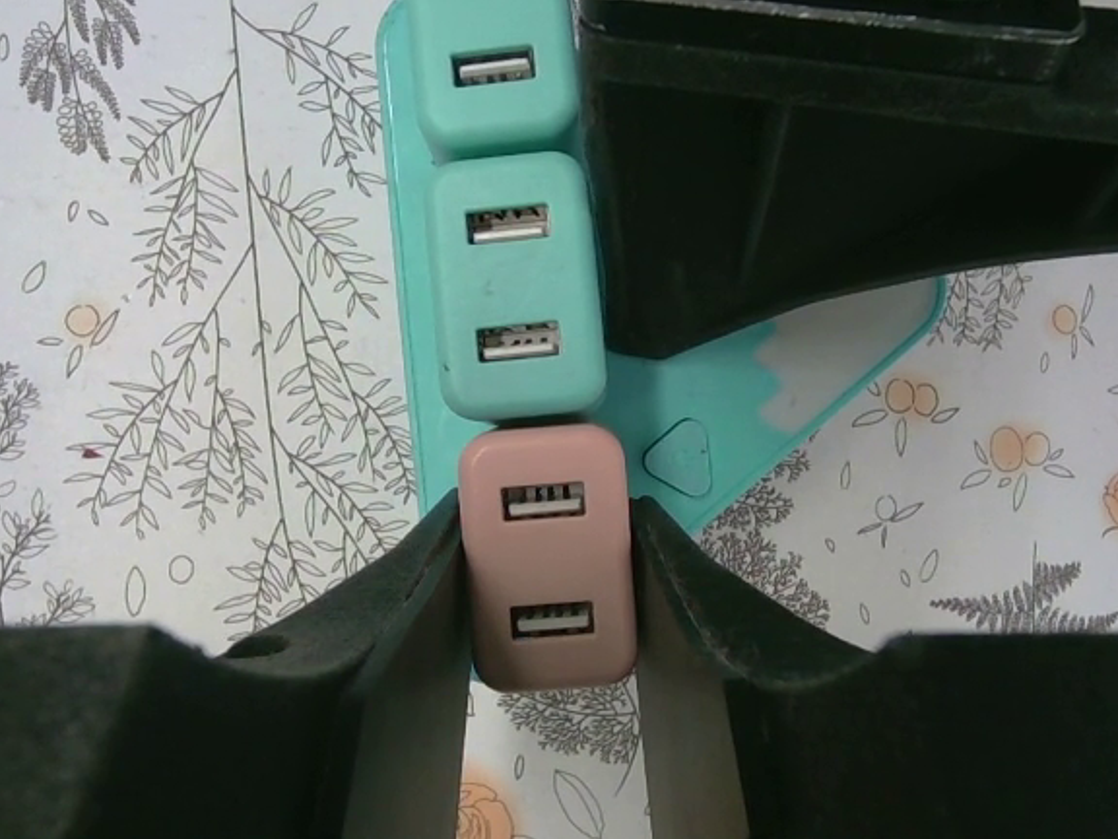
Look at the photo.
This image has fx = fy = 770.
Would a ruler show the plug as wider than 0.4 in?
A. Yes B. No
A
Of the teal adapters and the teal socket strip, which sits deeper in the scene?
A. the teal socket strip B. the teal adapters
A
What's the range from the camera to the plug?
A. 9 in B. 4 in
B
